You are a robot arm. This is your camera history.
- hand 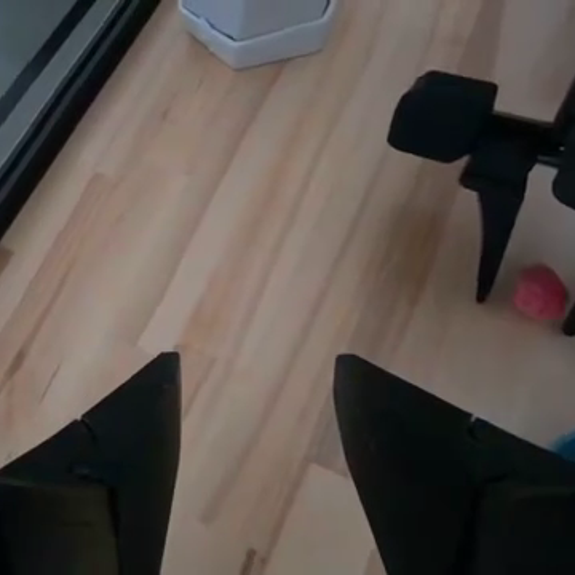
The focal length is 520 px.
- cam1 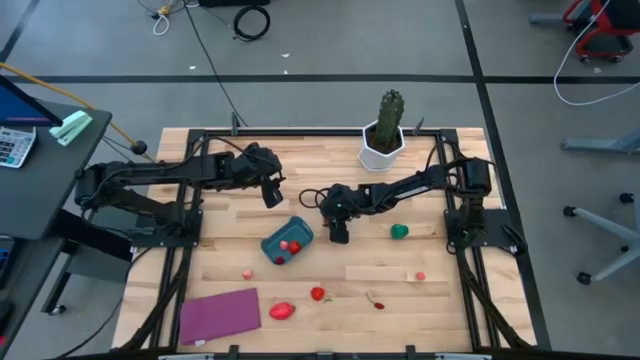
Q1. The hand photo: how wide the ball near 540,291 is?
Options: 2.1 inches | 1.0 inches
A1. 1.0 inches

